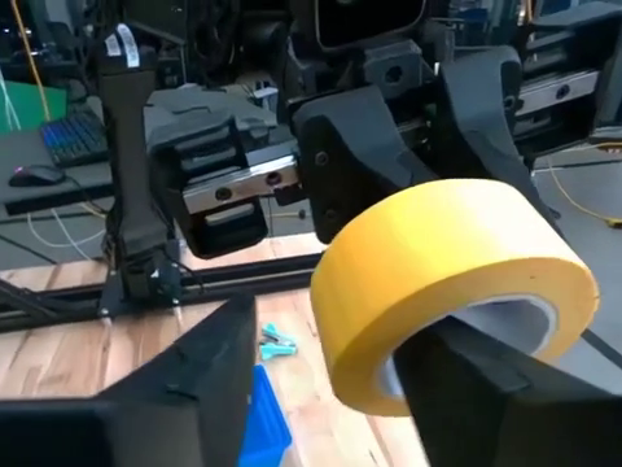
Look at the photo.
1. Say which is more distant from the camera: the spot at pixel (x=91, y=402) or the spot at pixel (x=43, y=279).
the spot at pixel (x=43, y=279)
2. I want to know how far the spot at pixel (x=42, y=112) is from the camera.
291.8 cm
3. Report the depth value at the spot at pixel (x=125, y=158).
51.2 cm
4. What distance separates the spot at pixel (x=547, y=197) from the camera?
323.1 cm
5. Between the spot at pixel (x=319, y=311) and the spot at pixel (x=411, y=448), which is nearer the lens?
the spot at pixel (x=319, y=311)
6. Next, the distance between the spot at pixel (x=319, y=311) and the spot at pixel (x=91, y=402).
6.6 cm
